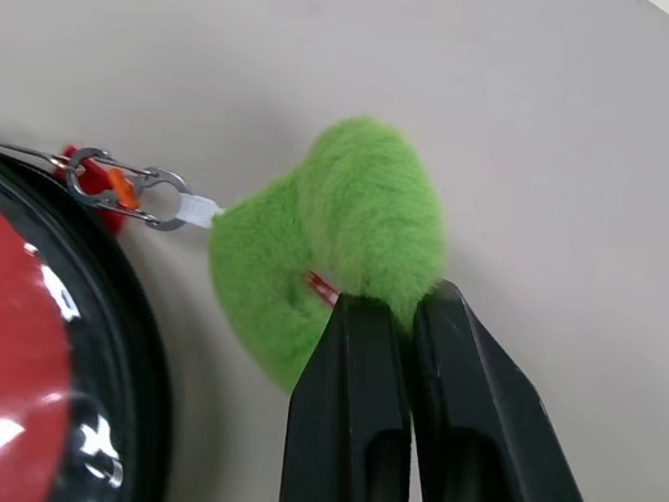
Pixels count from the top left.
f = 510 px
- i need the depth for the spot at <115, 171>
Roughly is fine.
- 6 inches
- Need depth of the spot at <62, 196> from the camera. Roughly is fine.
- 6 inches
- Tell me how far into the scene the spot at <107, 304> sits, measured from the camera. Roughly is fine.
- 5 inches
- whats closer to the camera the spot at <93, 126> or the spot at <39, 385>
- the spot at <39, 385>
